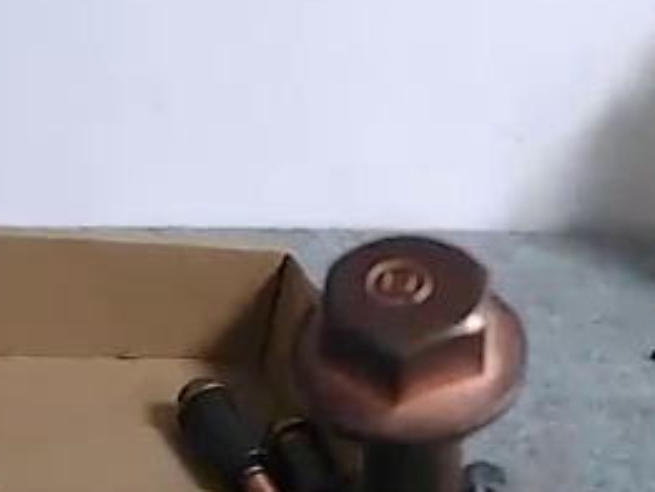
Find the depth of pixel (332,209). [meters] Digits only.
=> 0.585
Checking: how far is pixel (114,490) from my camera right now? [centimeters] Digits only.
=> 36.4
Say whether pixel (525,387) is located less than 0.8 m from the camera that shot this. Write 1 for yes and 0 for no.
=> 1
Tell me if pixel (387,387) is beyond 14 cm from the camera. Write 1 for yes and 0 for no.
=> 0
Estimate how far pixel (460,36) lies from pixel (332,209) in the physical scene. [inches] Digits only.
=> 4.2
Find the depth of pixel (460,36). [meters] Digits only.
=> 0.567
